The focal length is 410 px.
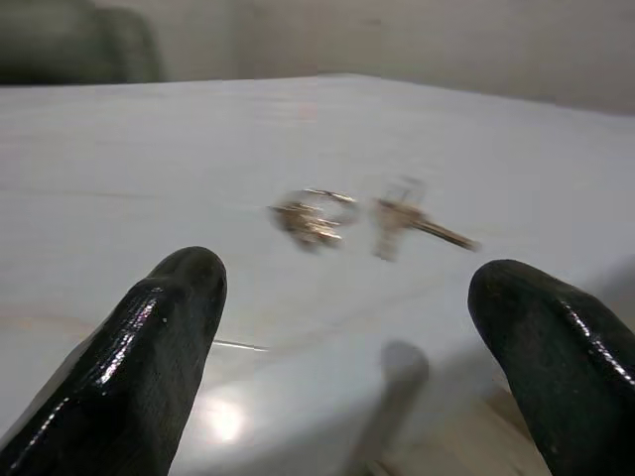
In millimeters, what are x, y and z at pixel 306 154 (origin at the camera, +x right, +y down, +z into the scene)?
(-15, -74, 376)

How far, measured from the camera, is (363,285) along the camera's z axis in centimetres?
19.1

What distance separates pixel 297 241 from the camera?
0.23 m

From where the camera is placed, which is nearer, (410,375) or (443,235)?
(410,375)

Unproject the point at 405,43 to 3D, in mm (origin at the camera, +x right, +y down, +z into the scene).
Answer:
(204, -467, 988)

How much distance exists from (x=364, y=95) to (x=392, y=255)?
63.3 centimetres

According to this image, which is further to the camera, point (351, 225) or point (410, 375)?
point (351, 225)

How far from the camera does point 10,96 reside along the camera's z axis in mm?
673

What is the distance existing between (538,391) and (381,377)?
0.242 ft

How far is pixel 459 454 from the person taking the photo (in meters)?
0.82

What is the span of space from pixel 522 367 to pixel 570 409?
0.045ft

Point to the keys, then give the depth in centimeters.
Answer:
(337,214), 25.5 centimeters

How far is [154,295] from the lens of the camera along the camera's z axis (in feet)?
0.23

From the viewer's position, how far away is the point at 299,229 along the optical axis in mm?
237

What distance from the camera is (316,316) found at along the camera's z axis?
169 mm

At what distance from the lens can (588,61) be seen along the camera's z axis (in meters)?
0.87

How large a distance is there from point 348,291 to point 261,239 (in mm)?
66

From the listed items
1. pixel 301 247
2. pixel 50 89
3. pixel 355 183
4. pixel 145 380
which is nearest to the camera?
pixel 145 380
